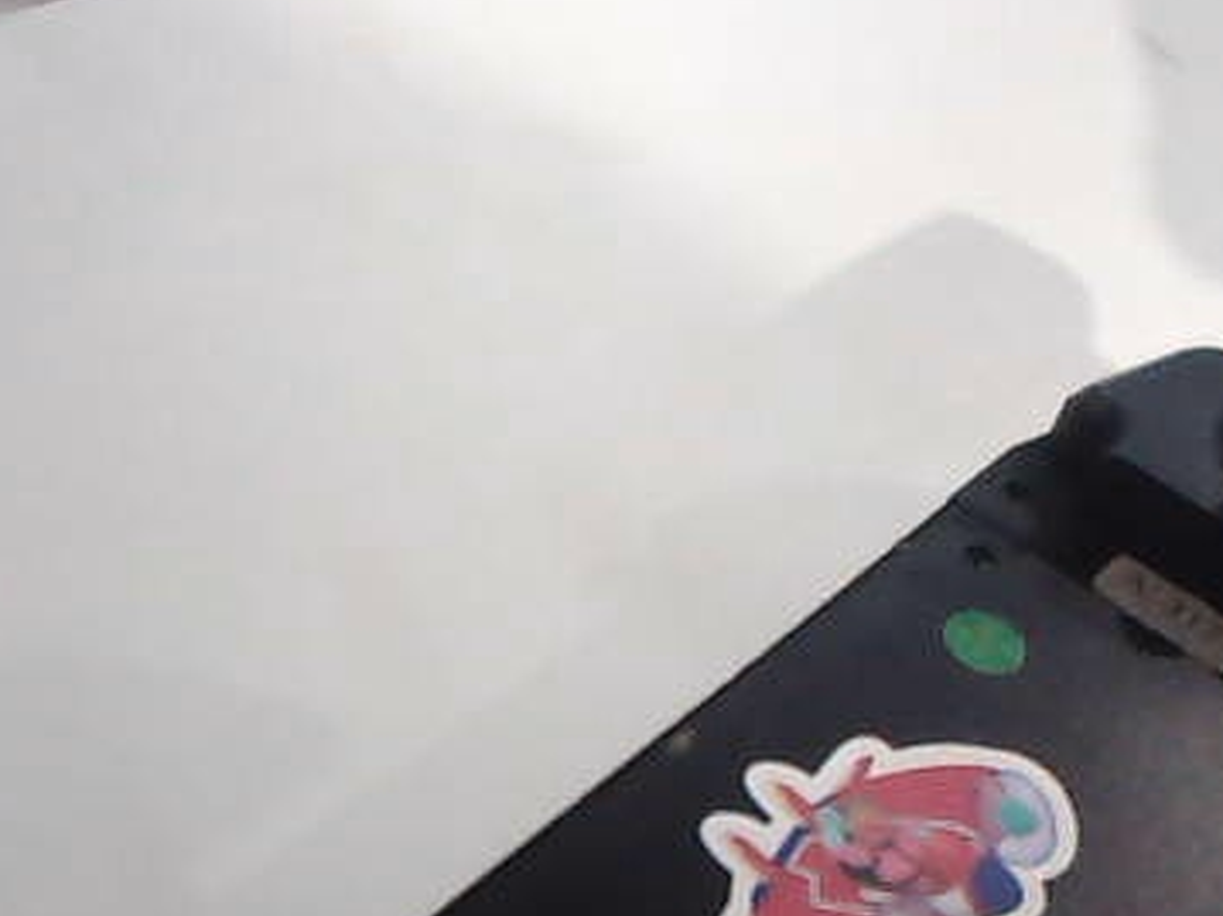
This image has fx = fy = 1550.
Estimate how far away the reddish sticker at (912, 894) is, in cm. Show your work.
True size ≈ 3.5 cm
Edge pixels: (732, 881), (1045, 904)
Apparent size = √((1045 − 732)² + (904 − 881)²) = 314 px
Distance from the camera = focal length × true size / apparent size = 1550 × 3.5 / 314 = 17.3 cm
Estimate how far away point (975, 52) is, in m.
0.327
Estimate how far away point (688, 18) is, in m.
0.306
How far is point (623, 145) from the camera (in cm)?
27.7
